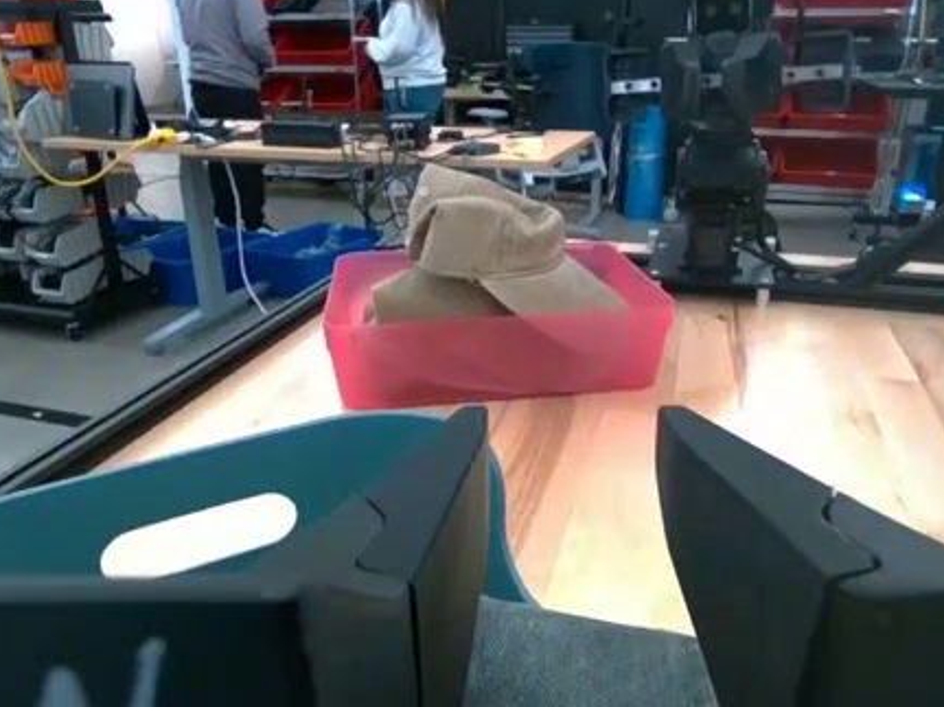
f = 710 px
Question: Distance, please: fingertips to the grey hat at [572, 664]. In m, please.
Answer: 0.136

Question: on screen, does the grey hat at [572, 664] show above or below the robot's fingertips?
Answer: below

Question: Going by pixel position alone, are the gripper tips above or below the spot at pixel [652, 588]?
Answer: above

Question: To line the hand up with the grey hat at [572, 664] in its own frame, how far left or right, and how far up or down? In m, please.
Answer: right 0.008; down 0.116

